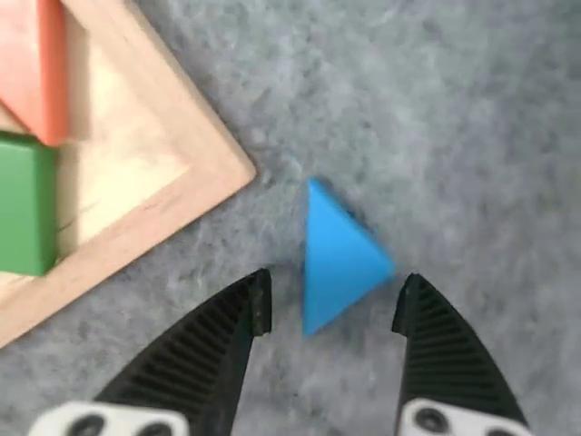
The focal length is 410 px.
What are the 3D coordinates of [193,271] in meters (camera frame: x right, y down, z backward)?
(-0.031, 0.016, -0.122)

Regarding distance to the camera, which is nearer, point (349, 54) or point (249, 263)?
point (349, 54)

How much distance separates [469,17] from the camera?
0.323 ft

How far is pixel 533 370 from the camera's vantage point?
5.74 inches

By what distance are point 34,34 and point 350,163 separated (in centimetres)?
7.8

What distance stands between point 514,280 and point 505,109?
0.179ft

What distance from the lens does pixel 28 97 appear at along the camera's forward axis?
0.298 feet

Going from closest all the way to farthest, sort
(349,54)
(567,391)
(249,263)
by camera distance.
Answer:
1. (349,54)
2. (249,263)
3. (567,391)

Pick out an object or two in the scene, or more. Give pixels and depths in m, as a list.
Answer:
- light blue triangle (339, 257): 0.114 m

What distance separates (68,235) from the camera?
0.11m

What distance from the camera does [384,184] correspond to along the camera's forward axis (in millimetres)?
114

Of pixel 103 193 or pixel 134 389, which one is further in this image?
pixel 103 193

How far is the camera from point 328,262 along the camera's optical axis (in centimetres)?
11.4

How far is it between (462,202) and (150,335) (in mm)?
104

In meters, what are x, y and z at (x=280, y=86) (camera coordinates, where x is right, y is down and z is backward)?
(-0.005, -0.033, -0.102)

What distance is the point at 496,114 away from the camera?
0.11 m

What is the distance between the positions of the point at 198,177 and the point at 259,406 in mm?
88

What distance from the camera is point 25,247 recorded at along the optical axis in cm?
10.4
